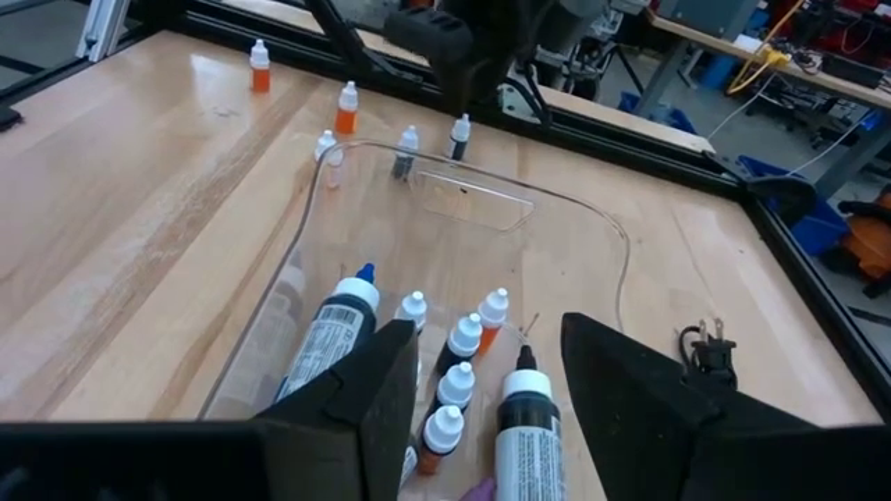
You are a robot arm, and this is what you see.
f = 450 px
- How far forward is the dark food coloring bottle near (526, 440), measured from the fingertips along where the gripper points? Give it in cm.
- about 7.4 cm
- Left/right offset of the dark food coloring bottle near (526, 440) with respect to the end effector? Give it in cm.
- 2.7 cm right
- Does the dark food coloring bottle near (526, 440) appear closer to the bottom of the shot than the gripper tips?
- yes
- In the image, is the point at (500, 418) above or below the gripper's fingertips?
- below
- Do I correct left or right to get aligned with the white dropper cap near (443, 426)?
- left
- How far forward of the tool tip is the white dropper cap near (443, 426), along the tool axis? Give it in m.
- about 0.074 m
